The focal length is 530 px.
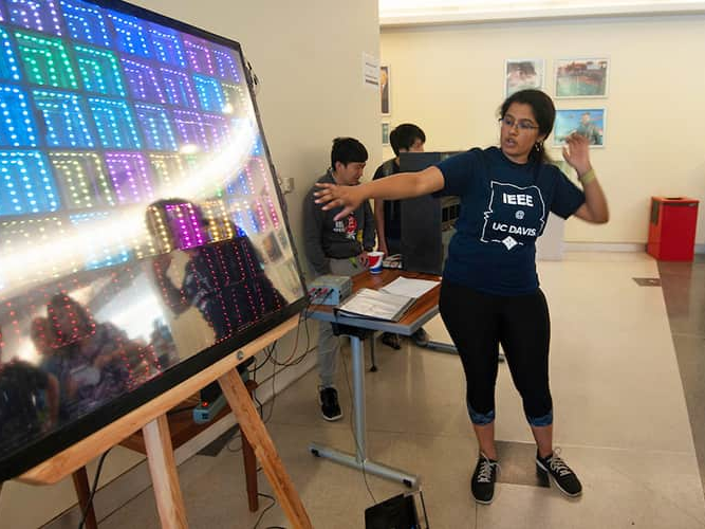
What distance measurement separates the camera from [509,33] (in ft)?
19.7

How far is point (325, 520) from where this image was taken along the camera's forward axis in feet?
6.36

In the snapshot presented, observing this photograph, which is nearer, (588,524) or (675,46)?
(588,524)

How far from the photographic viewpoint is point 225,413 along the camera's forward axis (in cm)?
187

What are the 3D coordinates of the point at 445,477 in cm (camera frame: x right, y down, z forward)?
(38, 86, 212)

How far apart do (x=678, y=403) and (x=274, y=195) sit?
2321 mm

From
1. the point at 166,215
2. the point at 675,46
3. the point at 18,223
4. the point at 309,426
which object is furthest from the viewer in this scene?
the point at 675,46

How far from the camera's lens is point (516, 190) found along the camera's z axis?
1.69m

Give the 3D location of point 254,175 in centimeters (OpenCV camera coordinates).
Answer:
(-26, -24, 144)

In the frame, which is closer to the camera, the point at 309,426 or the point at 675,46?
the point at 309,426

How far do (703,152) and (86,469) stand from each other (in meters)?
6.48

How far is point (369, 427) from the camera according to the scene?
2.55 meters

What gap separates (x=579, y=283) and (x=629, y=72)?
2.69 meters

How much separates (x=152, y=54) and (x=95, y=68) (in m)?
0.16

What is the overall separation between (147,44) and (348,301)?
1179mm

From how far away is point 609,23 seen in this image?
18.6 feet

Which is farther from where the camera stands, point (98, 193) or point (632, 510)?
point (632, 510)

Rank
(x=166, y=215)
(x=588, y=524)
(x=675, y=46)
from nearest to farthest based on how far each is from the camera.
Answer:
(x=166, y=215)
(x=588, y=524)
(x=675, y=46)

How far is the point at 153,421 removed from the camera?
3.68 feet

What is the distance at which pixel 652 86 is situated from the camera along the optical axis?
18.6ft

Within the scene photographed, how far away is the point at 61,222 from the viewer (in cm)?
98

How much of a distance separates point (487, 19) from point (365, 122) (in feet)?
10.5

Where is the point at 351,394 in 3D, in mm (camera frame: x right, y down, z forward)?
(2, 704, 2893)
